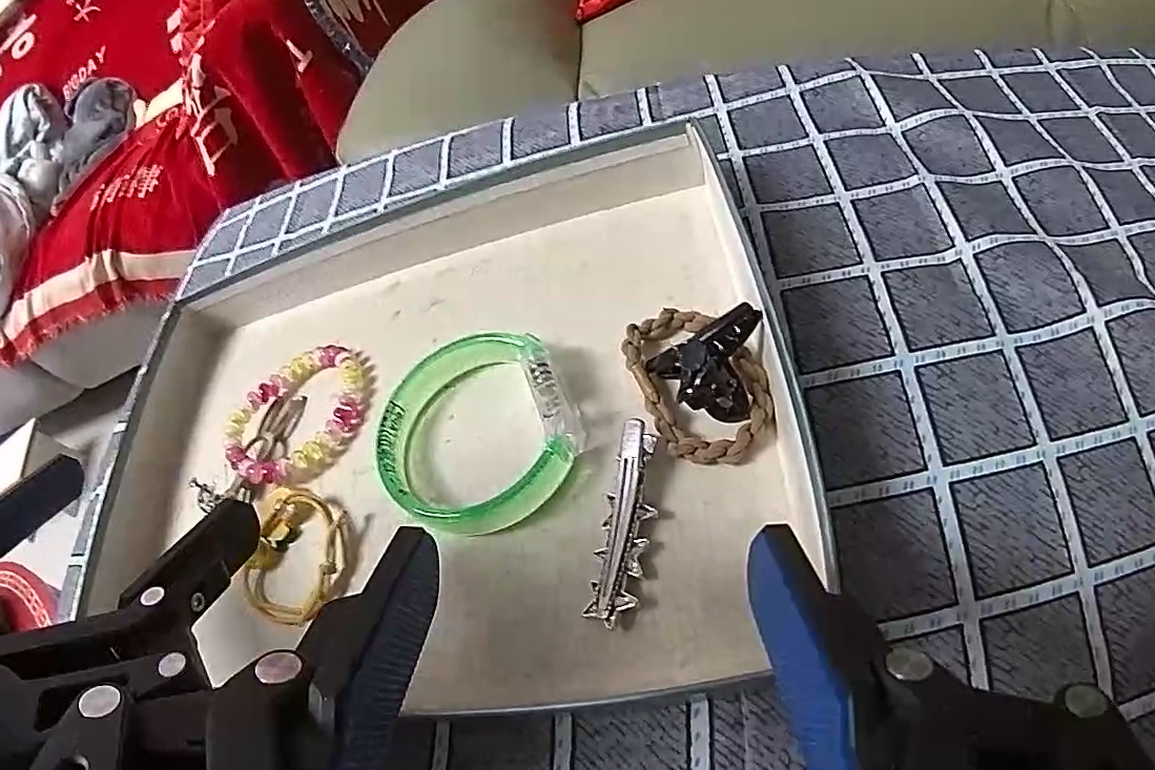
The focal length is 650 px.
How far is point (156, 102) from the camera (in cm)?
110.9
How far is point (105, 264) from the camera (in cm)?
85.7
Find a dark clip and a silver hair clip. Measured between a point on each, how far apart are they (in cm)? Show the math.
Dark clip: at (703, 374), depth ~ 19.6 cm
Silver hair clip: at (621, 554), depth ~ 18.7 cm
Difference in the image plane ~ 5.9 cm
Depth difference = 19.6 - 18.7 = 0.9 cm
Total distance = sqrt(difference in the image plane**2 + depth difference**2) = sqrt(5.9**2 + 0.9**2) = 6.0 cm
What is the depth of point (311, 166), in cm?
77.8
